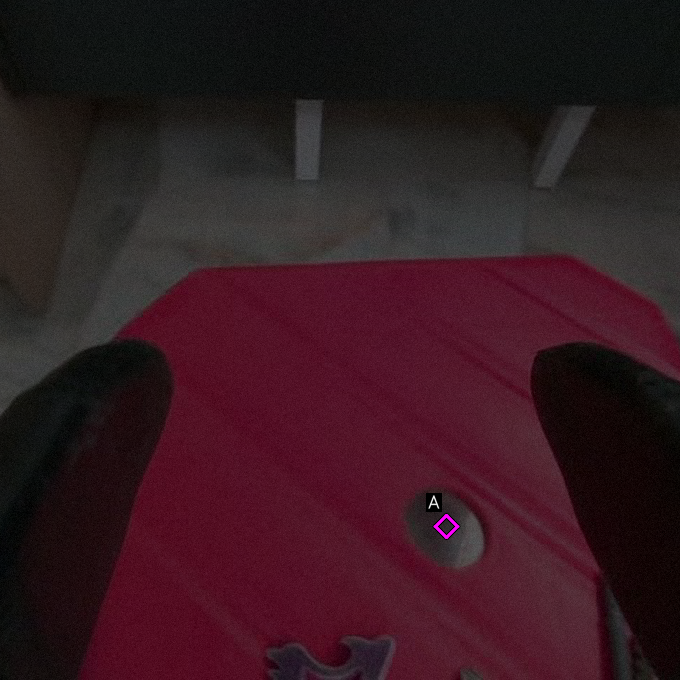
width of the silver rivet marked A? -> Approx. 1.2 inches
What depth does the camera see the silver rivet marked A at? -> Approx. 8.4 inches
